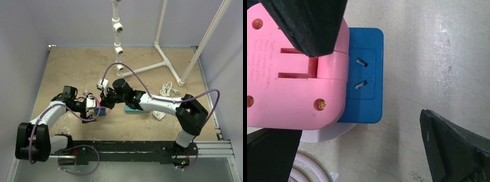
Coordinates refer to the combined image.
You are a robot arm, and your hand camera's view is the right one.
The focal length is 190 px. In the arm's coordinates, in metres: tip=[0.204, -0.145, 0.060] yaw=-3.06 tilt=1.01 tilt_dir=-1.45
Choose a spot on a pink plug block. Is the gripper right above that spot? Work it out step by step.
Pink plug block: at (286, 77)
Spot straight below the gripper: (364, 114)
Gap right in the image ≈ -0.034 m
Gap up in the image ≈ 0.019 m
Image right, in the arm's axes = (cos(yaw), sin(yaw)) = (cos(-3.06), sin(-3.06)) = (-0.997, -0.082)
Image up, in the arm's axes = (-sin(yaw), cos(yaw)) = (0.082, -0.997)
Move = gap right · image right + gap up · image up = -0.034 · (-0.997, -0.082) + 0.019 · (0.082, -0.997) = (0.035, -0.016) m
Goal = tip + move = (0.204, -0.145) + (0.035, -0.016) = (0.239, -0.161) m
Length of the move = √(0.035² + (-0.016)²) = 0.038 m
Lined up (within 0.02 m)? 0.038 ≥ 0.02, so no
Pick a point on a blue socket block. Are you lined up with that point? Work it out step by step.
Blue socket block: at (363, 79)
Spot straight below the gripper: (364, 114)
Gap right in the image ≈ 0.004 m
Gap up in the image ≈ 0.021 m
Image right, in the arm's axes = (cos(yaw), sin(yaw)) = (cos(-3.06), sin(-3.06)) = (-0.997, -0.082)
Image up, in the arm's axes = (-sin(yaw), cos(yaw)) = (0.082, -0.997)
Move = gap right · image right + gap up · image up = 0.004 · (-0.997, -0.082) + 0.021 · (0.082, -0.997) = (-0.002, -0.021) m
Goal = tip + move = (0.204, -0.145) + (-0.002, -0.021) = (0.202, -0.166) m
Length of the move = √((-0.002)² + (-0.021)²) = 0.021 m
Lined up (within 0.02 m)? 0.021 ≥ 0.02, so no
